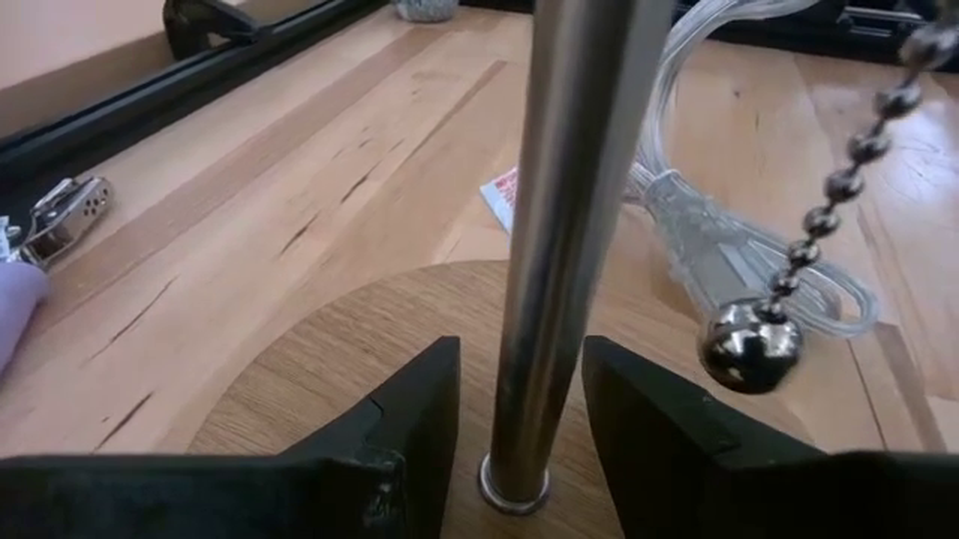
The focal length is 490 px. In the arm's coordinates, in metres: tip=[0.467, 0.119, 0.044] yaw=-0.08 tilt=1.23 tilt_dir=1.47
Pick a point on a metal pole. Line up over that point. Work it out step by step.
Metal pole: at (562, 241)
Where the gripper would land: (511, 476)
Gap right in the image ≈ -0.003 m
Gap up in the image ≈ -0.025 m, ignoring height (the point only appears above the landing spot because of the viewpoint)
Image right, in the arm's axes = (cos(yaw), sin(yaw)) = (cos(-0.08), sin(-0.08)) = (0.997, -0.080)
Image up, in the arm's axes = (-sin(yaw), cos(yaw)) = (0.080, 0.997)
Move = gap right · image right + gap up · image up = -0.003 · (0.997, -0.080) + (-0.025) · (0.080, 0.997) = (-0.005, -0.025) m
New position = tip + move = (0.467, 0.119) + (-0.005, -0.025) = (0.462, 0.094) m
Distance to move = √((-0.005)² + (-0.025)²) = 0.025 m
Lined up before the move (within 0.02 m)? 0.025 ≥ 0.02, so no
